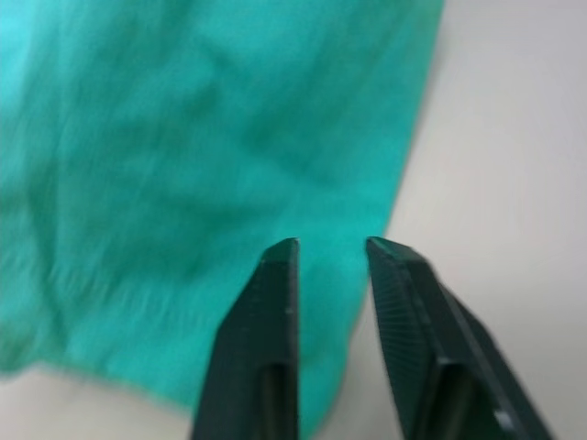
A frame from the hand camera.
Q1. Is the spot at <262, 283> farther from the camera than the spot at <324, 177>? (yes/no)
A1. No

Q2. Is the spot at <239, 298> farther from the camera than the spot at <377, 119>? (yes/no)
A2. No

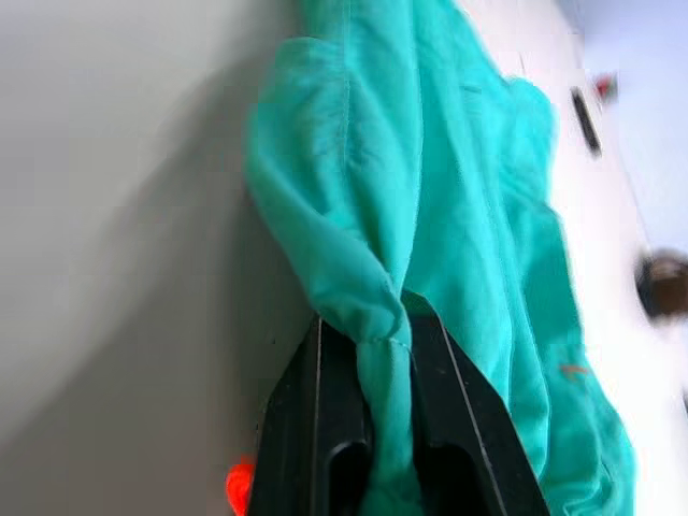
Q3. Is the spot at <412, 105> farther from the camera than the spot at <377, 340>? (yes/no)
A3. Yes

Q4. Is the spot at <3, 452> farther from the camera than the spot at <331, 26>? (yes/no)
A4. No

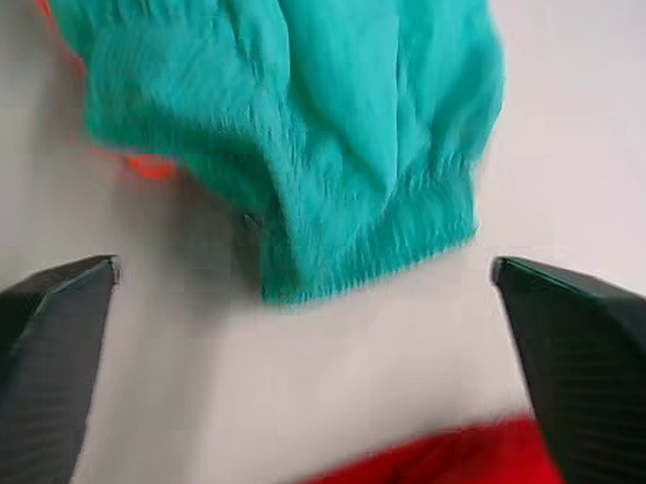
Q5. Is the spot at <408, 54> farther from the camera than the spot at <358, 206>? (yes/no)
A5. Yes

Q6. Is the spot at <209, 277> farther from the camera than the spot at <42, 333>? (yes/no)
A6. Yes

